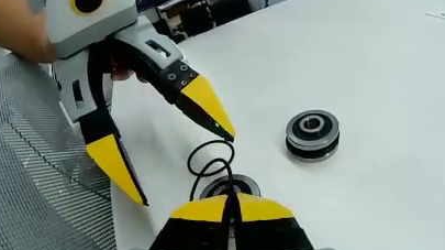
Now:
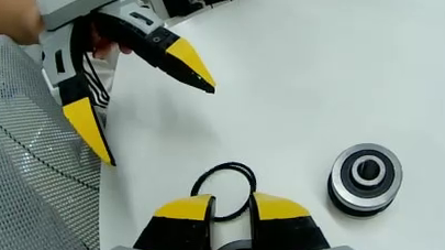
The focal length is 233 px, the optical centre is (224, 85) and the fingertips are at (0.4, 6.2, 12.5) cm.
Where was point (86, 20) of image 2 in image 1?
[102, 46]
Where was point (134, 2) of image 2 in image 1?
[151, 28]
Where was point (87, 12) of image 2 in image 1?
[101, 38]
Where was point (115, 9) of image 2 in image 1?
[133, 34]
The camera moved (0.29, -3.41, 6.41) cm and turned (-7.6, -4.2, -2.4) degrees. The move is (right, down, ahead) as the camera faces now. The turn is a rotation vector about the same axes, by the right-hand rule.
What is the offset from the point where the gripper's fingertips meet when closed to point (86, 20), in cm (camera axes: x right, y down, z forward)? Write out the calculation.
In image 1: (102, 46)
Lens distortion: too large to triangulate
Depth by eye ≈ 18.2 cm
Right of the camera ≈ -12.8 cm
Down from the camera ≈ -6.0 cm
From the fingertips = (right, down, depth) - fingertips = (-12.8, -6.0, 18.2) - (0.4, 6.2, 12.5) = (-13.2, -12.2, 5.7) cm
Between the fingers? no
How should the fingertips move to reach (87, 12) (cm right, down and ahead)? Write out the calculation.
In image 1: (101, 38)
Lens distortion: too large to triangulate
Depth by eye ≈ 17.2 cm
Right of the camera ≈ -12.1 cm
Down from the camera ≈ -6.4 cm
From the fingertips = (right, down, depth) - fingertips = (-12.1, -6.4, 17.2) - (0.4, 6.2, 12.5) = (-12.5, -12.6, 4.7) cm
Between the fingers? no
